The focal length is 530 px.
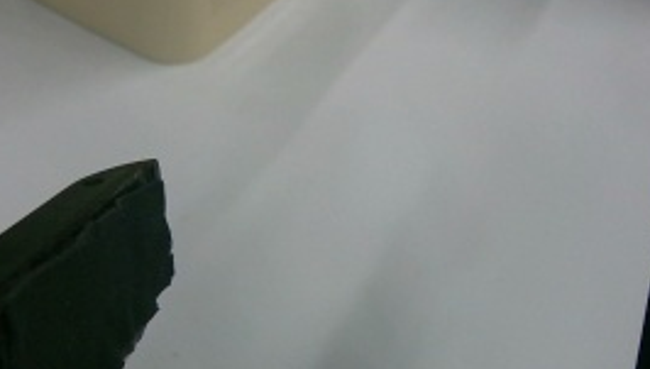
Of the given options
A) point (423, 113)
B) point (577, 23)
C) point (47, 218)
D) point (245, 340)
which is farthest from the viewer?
point (577, 23)

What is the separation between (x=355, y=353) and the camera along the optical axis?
0.743 feet

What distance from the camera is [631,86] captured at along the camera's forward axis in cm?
33.4

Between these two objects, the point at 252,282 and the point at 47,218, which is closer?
the point at 47,218

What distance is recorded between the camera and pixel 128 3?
0.275 metres

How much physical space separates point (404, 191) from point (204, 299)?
11.0 cm

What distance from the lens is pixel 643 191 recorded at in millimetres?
287

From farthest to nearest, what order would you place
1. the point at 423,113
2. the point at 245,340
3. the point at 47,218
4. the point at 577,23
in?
the point at 577,23 > the point at 423,113 > the point at 245,340 > the point at 47,218

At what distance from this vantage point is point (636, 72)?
0.342 m

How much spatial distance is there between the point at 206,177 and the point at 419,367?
135mm

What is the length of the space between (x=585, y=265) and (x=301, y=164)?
0.153 m

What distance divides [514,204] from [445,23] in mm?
144

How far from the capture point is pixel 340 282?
0.798 feet

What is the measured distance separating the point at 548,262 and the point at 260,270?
0.141 meters

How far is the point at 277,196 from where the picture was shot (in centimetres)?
26.6

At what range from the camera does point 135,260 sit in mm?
83

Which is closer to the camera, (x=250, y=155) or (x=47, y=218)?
(x=47, y=218)

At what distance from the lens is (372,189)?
0.894 feet

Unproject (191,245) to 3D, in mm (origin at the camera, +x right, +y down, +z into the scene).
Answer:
(-59, 27, 248)

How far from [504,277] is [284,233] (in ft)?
0.353

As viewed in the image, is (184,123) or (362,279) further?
(184,123)

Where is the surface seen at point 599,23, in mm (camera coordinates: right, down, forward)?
(203, -119, 369)

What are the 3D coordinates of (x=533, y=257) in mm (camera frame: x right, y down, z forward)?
(105, 37, 258)
